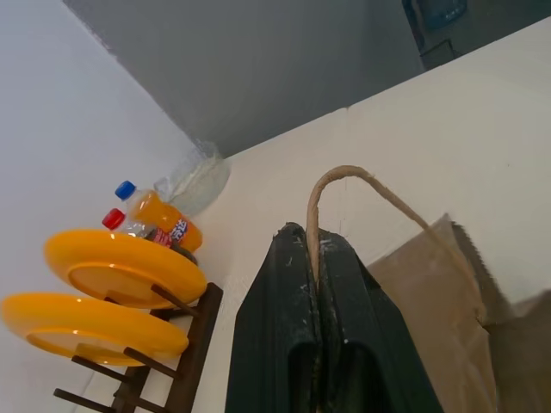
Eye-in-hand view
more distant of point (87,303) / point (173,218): point (173,218)
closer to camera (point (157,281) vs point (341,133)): point (157,281)
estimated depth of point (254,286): 0.071 metres
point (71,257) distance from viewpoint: 0.358 metres
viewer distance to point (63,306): 0.301 metres
